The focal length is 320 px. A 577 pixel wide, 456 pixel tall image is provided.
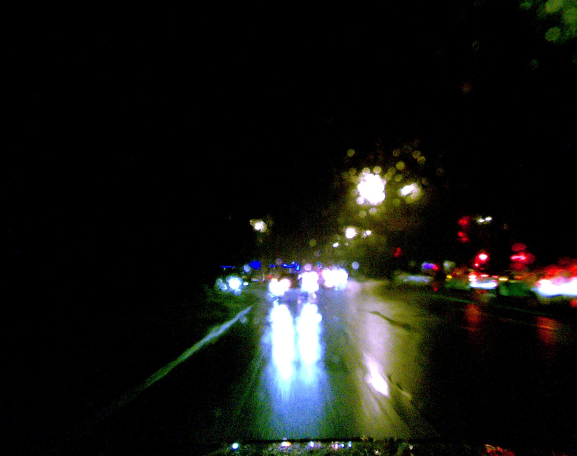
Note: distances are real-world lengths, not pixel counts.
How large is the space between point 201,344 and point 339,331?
12.5ft

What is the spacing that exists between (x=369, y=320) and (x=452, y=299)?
8035mm

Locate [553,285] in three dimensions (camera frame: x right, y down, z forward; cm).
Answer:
(1130, 241, 1321)

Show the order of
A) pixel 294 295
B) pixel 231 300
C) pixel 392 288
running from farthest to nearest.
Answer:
pixel 392 288, pixel 294 295, pixel 231 300

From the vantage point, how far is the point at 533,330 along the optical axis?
7.95 metres

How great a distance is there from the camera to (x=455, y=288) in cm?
2166

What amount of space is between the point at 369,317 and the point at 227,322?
5.00 meters

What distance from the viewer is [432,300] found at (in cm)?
1617

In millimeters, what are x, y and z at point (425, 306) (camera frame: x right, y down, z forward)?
(6108, 3457, 13798)

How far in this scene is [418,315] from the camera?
11.1m

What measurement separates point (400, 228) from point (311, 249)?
37.9m

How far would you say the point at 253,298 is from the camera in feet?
58.6

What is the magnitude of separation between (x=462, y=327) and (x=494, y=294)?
9984 mm

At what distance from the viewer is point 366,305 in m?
15.1

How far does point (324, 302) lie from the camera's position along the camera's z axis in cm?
1686

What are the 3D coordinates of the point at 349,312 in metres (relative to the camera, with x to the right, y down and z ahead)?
(2.54, 3.43, 12.84)

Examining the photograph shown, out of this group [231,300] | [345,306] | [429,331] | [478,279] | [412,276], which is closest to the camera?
[429,331]

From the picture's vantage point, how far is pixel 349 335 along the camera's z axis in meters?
8.13

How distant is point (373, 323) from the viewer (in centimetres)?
992

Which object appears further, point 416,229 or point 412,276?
point 412,276

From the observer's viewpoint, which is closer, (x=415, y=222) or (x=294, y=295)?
(x=294, y=295)

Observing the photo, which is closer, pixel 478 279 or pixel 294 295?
pixel 294 295

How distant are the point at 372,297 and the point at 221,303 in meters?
9.89
